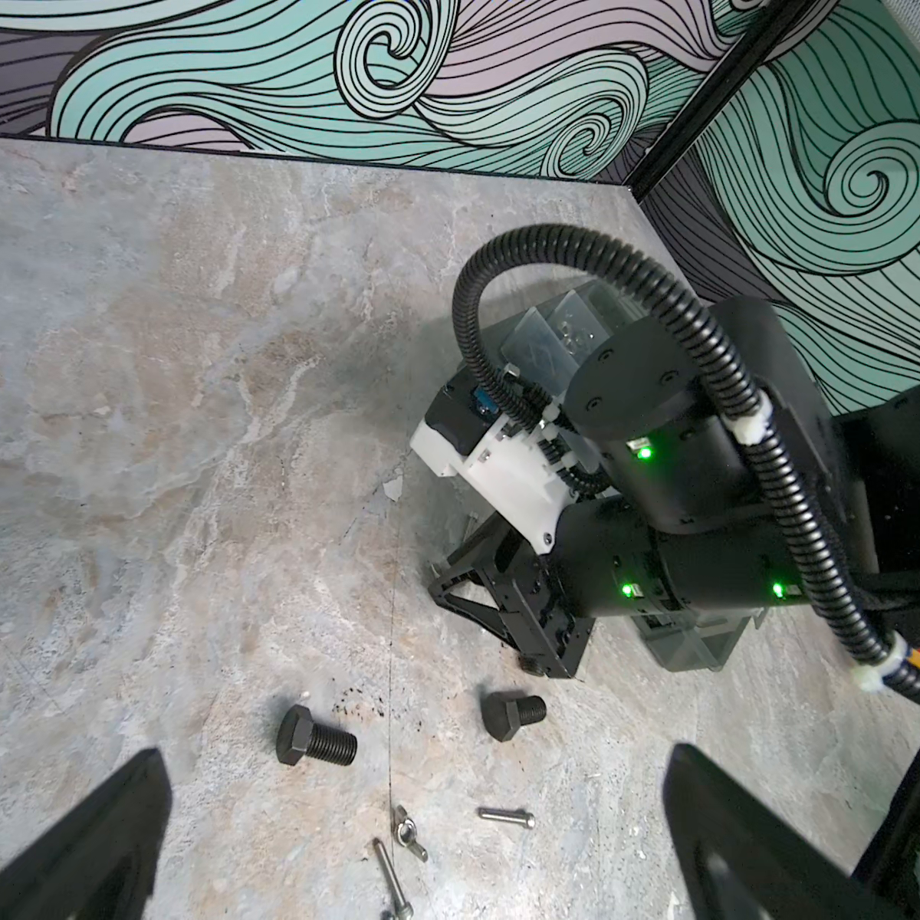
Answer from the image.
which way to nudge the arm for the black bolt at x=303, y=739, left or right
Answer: left
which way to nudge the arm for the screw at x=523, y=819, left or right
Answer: right
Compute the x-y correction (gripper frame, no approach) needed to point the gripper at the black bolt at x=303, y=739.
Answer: left 60 mm, down 148 mm
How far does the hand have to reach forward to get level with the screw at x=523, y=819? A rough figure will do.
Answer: around 127 mm
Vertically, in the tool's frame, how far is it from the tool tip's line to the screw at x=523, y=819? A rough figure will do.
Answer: down 231 mm
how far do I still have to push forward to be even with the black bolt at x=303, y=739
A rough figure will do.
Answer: around 116 mm
